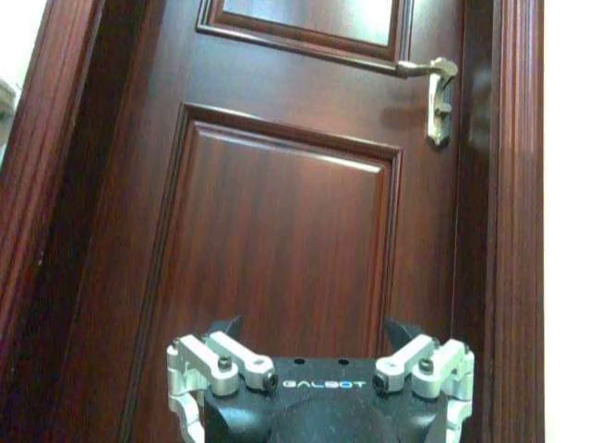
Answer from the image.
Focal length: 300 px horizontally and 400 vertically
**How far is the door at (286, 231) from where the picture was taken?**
55.8 cm from the camera.

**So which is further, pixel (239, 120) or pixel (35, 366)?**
pixel (239, 120)

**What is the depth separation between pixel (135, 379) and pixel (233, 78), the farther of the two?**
Close to 9.7 cm.

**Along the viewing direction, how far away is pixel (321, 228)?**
It's roughly 56.2 cm from the lens.

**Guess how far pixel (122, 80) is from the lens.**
56.1 cm, roughly.

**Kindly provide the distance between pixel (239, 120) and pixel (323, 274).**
I get 28.0 cm.

